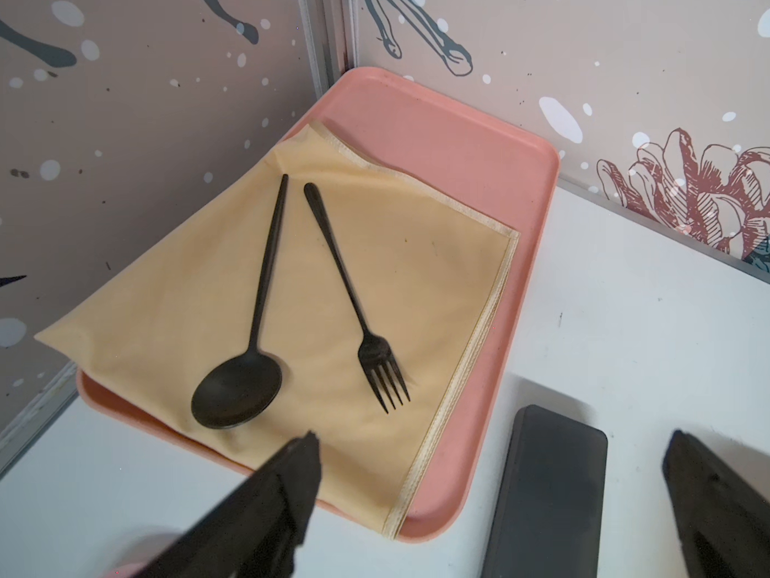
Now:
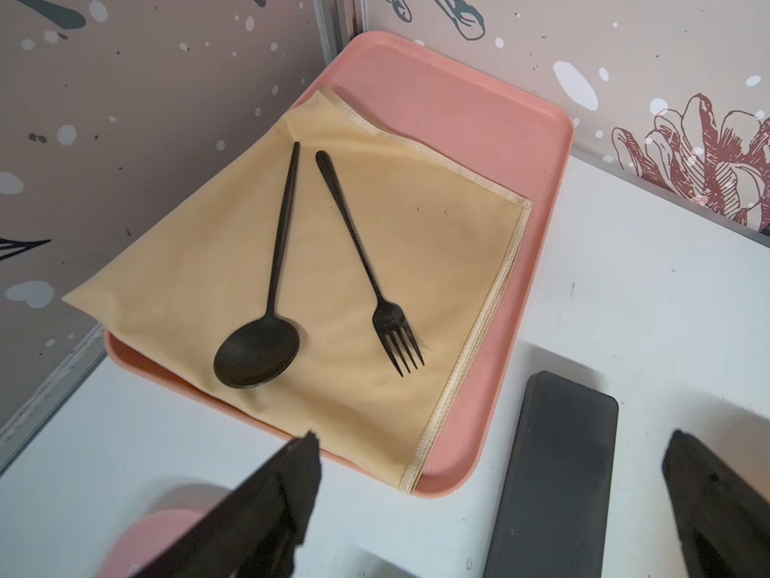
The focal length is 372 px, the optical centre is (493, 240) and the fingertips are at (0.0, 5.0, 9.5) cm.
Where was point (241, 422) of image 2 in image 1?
[218, 465]
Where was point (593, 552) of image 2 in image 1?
out of view
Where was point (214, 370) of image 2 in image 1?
[191, 410]
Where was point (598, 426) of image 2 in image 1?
[587, 461]
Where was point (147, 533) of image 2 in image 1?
out of view
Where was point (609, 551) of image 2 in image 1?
out of view
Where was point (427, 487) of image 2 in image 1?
[412, 530]
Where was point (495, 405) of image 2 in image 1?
[482, 441]
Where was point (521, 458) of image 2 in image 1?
[509, 497]
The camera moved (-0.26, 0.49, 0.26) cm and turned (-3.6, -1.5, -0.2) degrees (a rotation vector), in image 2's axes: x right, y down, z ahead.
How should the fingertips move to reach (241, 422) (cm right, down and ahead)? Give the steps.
In image 1: (218, 465)
Lens distortion: small
Without the rotation = (218, 465) rotated by (3.6, 1.5, 0.2) degrees = (241, 430)
Parallax in y = 430 - 422 = 8 px, too small to triangulate
Estimated depth ≈ 24.7 cm
Right of the camera ≈ -16.8 cm
Down from the camera ≈ 11.4 cm
From the fingertips = (right, down, depth) - fingertips = (-16.8, 11.4, 24.7) - (0.0, 5.0, 9.5) = (-16.8, 6.4, 15.2) cm
Between the fingers? no
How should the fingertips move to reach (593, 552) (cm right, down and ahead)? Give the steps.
In image 1: out of view, so can't triangulate
Estimated depth ≈ 24.0 cm
Right of the camera ≈ 6.5 cm
Down from the camera ≈ 18.9 cm
From the fingertips = (right, down, depth) - fingertips = (6.5, 18.9, 24.0) - (0.0, 5.0, 9.5) = (6.5, 13.9, 14.5) cm
Between the fingers? no
